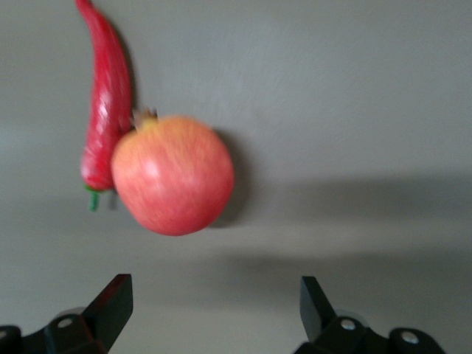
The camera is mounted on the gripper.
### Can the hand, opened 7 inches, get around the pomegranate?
yes

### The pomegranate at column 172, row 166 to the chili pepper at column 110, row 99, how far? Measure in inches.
3.9 inches

